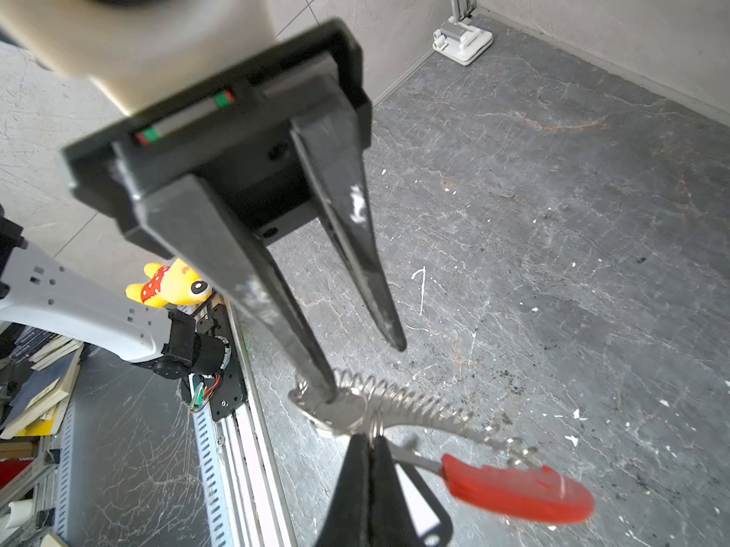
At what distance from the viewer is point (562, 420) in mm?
322

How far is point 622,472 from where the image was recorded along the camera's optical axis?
0.288 metres

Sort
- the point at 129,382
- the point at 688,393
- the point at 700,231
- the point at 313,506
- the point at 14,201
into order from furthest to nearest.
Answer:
the point at 129,382
the point at 14,201
the point at 313,506
the point at 700,231
the point at 688,393

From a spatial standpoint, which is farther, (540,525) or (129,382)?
(129,382)

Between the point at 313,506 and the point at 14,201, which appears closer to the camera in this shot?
the point at 313,506

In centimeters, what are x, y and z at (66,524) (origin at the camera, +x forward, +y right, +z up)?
(58.7, -55.7, -43.8)

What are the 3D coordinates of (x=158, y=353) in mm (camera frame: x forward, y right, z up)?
(448, -295, -106)

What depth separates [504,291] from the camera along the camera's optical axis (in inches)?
15.45

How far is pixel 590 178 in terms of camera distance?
39.4 cm

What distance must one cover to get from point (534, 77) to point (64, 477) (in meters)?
1.126

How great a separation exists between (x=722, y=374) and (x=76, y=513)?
985mm

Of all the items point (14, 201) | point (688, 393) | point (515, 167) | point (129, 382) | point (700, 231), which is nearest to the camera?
point (688, 393)

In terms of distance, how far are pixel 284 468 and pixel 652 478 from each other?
0.427m

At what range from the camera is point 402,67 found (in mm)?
673

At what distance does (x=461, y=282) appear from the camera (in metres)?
0.422

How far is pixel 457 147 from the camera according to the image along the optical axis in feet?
1.658

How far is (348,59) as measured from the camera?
4.14 inches

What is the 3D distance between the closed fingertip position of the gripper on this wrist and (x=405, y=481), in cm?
25.3

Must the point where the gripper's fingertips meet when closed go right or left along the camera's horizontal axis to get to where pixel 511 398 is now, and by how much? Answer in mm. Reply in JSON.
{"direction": "right", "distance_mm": 166}

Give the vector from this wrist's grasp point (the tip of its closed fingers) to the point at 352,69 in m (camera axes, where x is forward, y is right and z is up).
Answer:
(0.012, -0.008, 0.117)

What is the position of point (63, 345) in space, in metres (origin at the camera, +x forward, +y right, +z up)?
(0.740, -0.707, -0.158)

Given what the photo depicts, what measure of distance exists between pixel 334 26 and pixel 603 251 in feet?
1.301

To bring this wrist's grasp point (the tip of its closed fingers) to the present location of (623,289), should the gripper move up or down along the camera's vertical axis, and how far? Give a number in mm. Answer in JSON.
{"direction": "up", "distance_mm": 34}

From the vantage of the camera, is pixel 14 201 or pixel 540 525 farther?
pixel 14 201

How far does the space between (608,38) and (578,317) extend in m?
0.383

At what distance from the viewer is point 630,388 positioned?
30.6 cm

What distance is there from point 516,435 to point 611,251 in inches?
9.03
